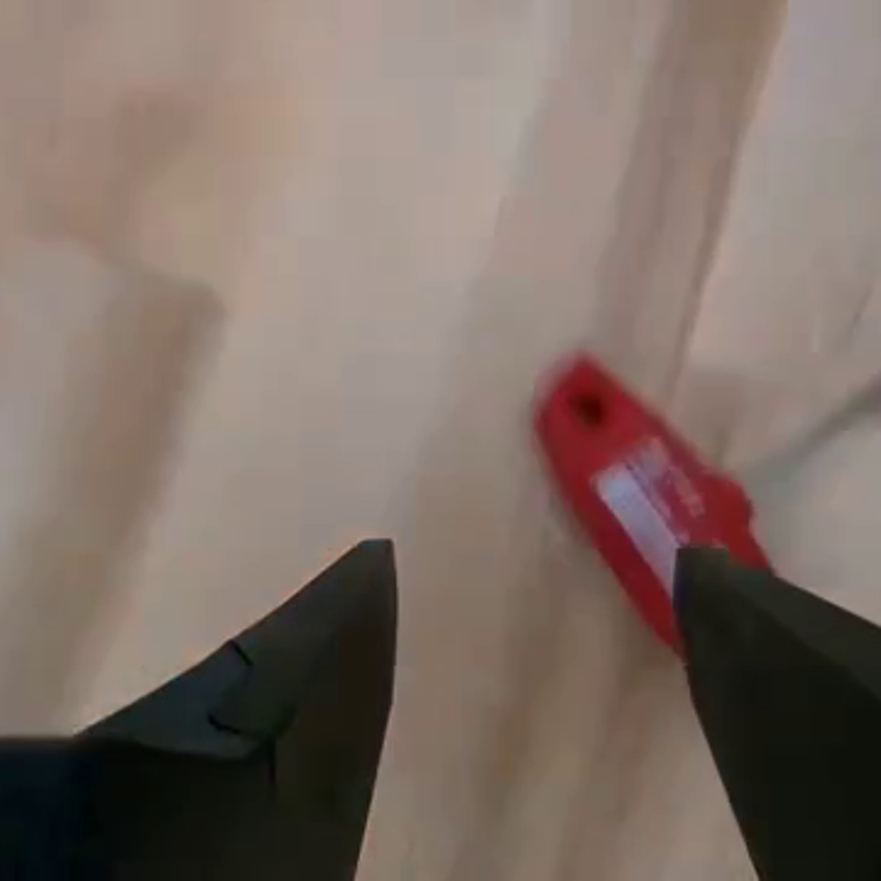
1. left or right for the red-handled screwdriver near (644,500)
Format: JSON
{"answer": "right"}
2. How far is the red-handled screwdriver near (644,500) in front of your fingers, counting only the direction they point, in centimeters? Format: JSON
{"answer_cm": 2.8}
